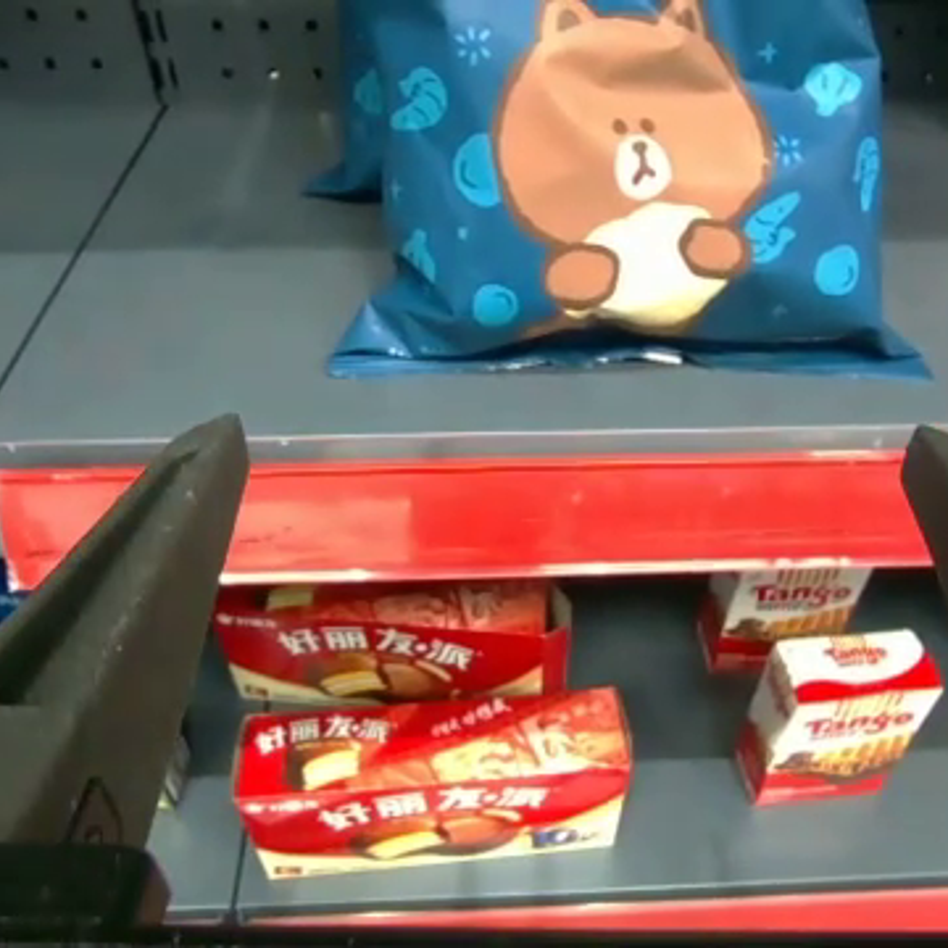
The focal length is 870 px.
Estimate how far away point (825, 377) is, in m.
0.318
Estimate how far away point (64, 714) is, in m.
0.074
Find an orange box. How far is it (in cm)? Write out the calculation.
Pixel: (438, 780)
Endpoints: (235, 799), (629, 769)
Apparent size = √((629 - 235)² + (799 - 769)²) = 395 px
Real size ≈ 24.5 cm
Depth = focal length × real size / apparent size = 870 × 24.5 / 395 = 54.0 cm
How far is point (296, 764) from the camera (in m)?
0.542
